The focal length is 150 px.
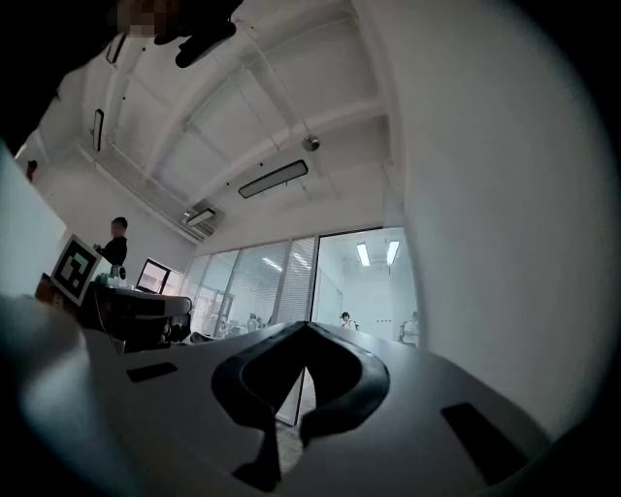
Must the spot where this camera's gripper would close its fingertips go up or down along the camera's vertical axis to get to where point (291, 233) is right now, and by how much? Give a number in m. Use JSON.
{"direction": "up", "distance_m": 0.312}

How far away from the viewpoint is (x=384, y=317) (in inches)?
157.71

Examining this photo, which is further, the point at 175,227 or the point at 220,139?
the point at 175,227

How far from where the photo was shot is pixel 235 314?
79.52 inches

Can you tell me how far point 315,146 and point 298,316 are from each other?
193.5 centimetres

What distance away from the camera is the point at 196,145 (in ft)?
6.576

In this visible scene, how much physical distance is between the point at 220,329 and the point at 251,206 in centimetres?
275.8

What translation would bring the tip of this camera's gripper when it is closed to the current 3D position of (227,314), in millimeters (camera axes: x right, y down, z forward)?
(-1321, 993, 1992)

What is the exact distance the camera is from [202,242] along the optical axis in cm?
391.2

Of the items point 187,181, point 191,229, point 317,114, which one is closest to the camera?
point 317,114

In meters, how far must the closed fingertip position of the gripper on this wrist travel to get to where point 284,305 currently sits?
1.789

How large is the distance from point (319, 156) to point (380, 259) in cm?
383.8

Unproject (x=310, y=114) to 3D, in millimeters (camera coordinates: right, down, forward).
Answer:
(12, -1965, 1673)

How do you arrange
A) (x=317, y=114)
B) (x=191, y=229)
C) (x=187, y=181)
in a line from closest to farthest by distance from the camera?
(x=317, y=114) → (x=187, y=181) → (x=191, y=229)

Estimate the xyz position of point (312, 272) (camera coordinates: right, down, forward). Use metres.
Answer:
(0.047, 0.281, 1.810)

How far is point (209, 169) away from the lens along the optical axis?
2.516 meters

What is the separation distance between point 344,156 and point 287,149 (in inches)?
39.83

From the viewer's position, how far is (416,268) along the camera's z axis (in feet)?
4.180

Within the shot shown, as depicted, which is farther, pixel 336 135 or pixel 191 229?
pixel 191 229

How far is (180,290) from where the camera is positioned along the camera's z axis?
3250 mm

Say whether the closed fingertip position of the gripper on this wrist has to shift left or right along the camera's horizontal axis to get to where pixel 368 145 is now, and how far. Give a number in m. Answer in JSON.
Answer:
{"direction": "right", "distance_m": 0.990}

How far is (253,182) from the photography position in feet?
6.306

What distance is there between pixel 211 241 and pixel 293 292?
3.190m

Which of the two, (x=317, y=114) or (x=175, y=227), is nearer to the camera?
(x=317, y=114)

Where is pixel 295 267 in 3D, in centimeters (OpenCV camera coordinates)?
(-18.6, 23.9, 196.5)

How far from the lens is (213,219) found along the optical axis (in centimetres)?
408.7

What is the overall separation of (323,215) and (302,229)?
39.5 cm
